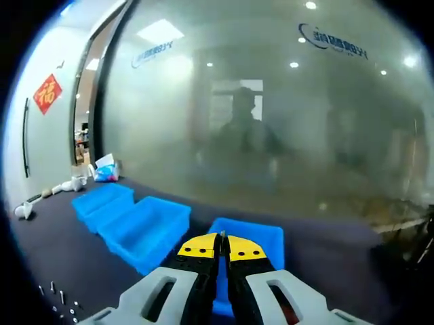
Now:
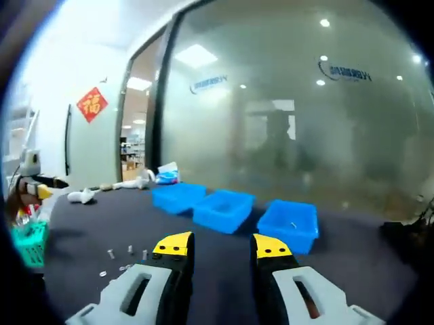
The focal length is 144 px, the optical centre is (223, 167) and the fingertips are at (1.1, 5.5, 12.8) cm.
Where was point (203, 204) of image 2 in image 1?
[124, 220]
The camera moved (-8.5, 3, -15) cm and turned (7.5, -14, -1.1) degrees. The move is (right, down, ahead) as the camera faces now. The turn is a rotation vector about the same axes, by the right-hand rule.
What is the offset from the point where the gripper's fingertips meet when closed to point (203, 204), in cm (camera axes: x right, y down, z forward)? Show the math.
In image 1: (124, 220)
Lens distortion: too large to triangulate
Depth ≈ 37.9 cm
Right of the camera ≈ -5.4 cm
Down from the camera ≈ 10.0 cm
Offset = (right, down, depth) - fingertips = (-5.4, 10.0, 37.9) - (1.1, 5.5, 12.8) = (-6.5, 4.5, 25.1) cm
Would closing now pinch that exact spot? no
